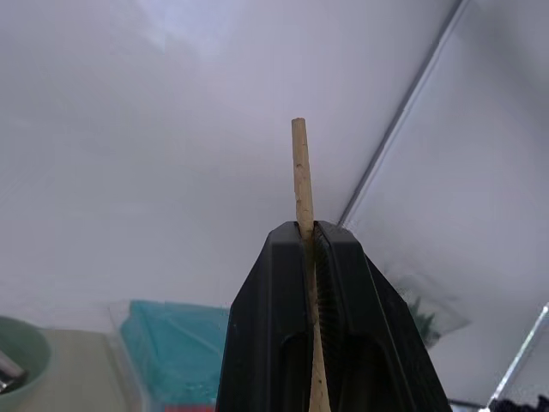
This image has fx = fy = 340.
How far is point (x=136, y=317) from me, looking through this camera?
532 millimetres

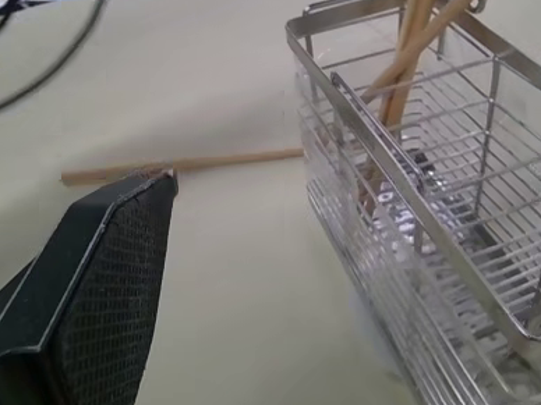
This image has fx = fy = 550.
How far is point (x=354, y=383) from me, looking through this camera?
290 millimetres

